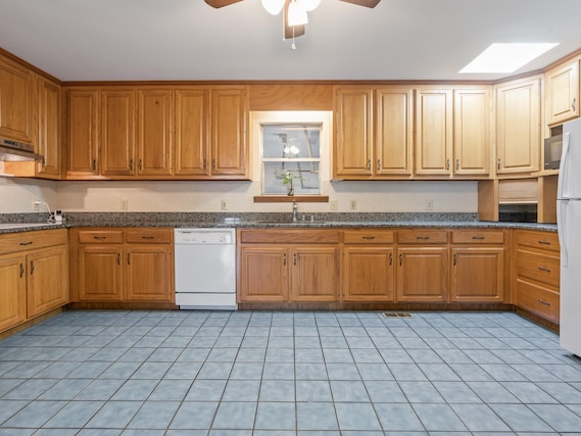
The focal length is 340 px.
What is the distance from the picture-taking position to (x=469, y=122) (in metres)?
3.68

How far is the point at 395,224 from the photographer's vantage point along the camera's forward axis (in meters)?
3.48

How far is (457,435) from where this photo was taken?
1.57 m

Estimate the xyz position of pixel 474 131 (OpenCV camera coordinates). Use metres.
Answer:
(1.98, -0.94, 3.68)

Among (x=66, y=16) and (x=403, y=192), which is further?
(x=403, y=192)

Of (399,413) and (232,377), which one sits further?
(232,377)

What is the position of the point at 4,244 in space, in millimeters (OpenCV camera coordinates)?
(-2218, 206, 2607)

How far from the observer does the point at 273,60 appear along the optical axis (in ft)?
10.4

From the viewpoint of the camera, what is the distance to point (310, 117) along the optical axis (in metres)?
3.90

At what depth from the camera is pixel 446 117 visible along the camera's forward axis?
3.68 m

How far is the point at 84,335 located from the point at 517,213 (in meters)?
4.46

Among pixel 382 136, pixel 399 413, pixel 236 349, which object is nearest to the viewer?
pixel 399 413

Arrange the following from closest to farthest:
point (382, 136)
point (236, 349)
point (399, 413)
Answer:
point (399, 413) < point (236, 349) < point (382, 136)

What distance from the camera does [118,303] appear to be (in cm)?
351

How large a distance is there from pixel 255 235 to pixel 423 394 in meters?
2.06

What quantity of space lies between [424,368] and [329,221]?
6.64 feet

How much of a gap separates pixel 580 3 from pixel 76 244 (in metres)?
4.64

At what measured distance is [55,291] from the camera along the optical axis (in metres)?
3.23

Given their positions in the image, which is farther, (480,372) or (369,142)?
(369,142)

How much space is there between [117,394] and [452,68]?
3840 millimetres

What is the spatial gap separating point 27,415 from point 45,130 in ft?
9.12

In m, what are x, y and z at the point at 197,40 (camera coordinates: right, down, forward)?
(-0.76, -1.46, 2.78)

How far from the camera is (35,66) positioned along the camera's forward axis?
10.7 feet
